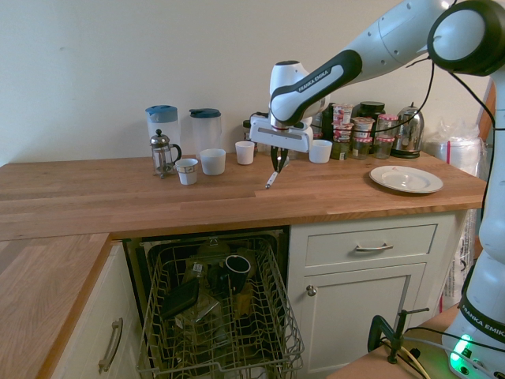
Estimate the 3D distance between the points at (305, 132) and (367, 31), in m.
0.323
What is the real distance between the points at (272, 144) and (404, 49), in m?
0.463
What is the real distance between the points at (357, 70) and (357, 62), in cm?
1.5
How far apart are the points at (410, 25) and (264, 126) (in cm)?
47.4
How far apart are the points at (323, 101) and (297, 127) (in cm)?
11.8
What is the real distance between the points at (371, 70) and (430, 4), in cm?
14.3
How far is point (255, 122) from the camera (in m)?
0.965
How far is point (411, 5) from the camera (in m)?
0.564
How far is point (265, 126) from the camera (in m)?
0.958
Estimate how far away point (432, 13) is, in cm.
54.6
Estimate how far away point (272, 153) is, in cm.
100.8
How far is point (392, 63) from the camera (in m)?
0.636
